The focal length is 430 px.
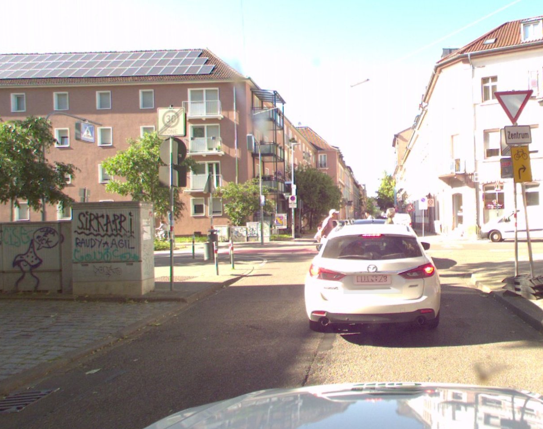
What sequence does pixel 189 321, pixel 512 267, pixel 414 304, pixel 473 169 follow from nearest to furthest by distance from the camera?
pixel 414 304 → pixel 189 321 → pixel 512 267 → pixel 473 169

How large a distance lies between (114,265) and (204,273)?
323 cm

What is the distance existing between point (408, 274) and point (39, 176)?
15.2m

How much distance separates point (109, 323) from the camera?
24.8 ft

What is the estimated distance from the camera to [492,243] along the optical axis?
19744 millimetres

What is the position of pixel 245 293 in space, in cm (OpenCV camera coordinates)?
(-46, 166, 961)

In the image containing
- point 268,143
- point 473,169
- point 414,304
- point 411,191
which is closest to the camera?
point 414,304

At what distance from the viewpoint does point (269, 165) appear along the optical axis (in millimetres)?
40990

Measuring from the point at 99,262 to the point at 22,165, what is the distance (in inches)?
370

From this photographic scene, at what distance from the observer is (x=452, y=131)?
92.1ft

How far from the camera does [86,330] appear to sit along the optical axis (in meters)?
7.14

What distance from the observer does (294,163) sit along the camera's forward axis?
5284 centimetres

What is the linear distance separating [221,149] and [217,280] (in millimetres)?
24860

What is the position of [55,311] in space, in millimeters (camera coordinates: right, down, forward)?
(-3515, 1650, 8570)

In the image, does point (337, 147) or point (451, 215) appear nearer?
point (451, 215)

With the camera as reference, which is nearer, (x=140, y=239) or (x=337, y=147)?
(x=140, y=239)

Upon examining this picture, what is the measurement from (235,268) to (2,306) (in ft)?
19.0

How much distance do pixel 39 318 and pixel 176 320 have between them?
2.22 meters

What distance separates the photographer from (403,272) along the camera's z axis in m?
4.99

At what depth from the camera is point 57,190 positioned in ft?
55.9

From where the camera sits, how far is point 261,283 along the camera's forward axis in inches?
433

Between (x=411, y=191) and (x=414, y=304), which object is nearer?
(x=414, y=304)

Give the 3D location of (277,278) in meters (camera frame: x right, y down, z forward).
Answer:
(0.26, 1.63, 11.48)
